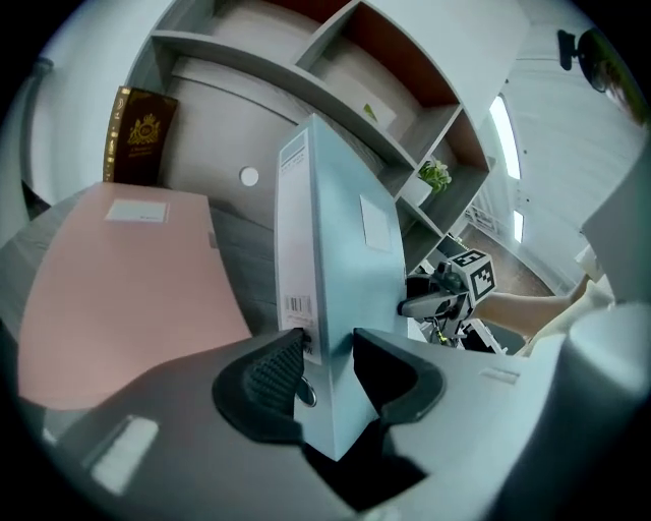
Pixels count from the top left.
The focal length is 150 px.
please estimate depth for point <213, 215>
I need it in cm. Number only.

32.5

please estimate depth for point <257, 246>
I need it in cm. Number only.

34.3

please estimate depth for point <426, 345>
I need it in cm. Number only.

6.5

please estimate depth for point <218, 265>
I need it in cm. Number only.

17.1

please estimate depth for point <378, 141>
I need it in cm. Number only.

26.8

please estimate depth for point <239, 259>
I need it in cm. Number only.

27.9

